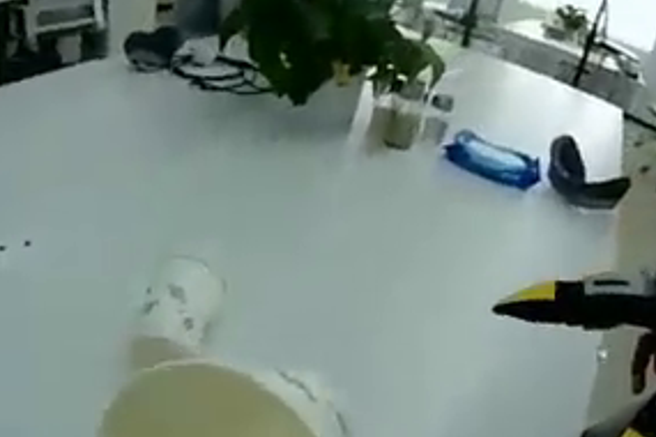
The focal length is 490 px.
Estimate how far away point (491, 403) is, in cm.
41.6
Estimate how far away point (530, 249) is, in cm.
64.8
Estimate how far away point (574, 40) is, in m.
3.484
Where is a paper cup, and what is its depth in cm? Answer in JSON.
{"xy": [185, 297], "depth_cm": 38.5}
